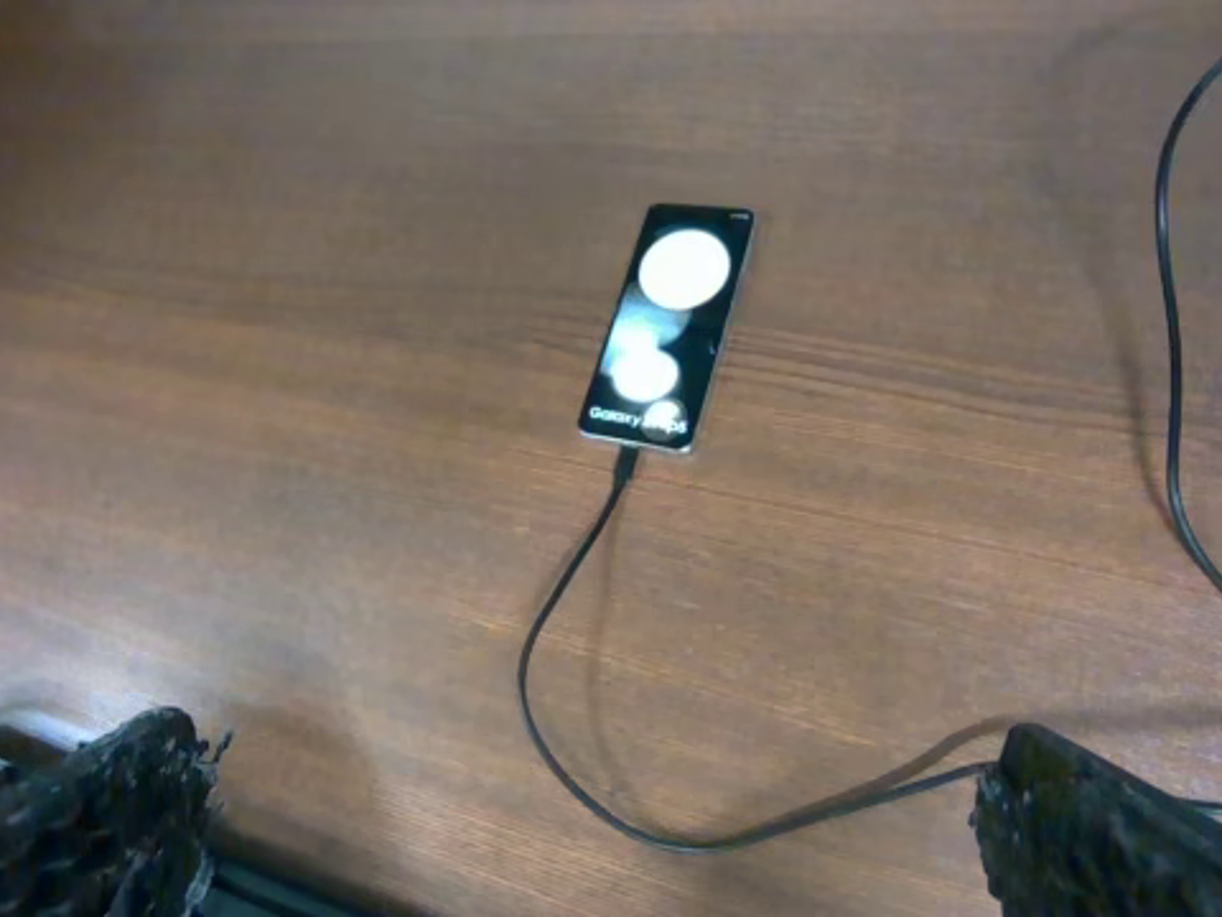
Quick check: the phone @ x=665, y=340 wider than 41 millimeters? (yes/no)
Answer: Yes
